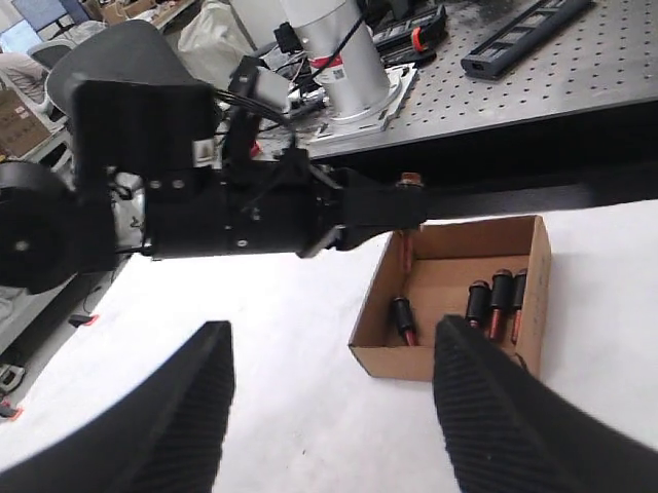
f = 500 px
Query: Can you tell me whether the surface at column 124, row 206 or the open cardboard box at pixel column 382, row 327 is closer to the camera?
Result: surface at column 124, row 206
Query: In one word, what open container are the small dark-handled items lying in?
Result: Box
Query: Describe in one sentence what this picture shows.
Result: A black robotic arm reaches over a white surface near an open brown cardboard box holding several slim dark-handled items, with a perforated metal surface and other equipment behind.
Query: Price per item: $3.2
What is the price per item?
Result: The price per item is $3.2.
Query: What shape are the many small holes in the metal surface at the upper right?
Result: The small holes are round.
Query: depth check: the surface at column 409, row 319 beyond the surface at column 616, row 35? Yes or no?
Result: No
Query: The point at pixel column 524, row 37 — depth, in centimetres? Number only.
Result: 68.0
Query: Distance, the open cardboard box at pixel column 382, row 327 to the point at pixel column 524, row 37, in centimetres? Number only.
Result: 45.2
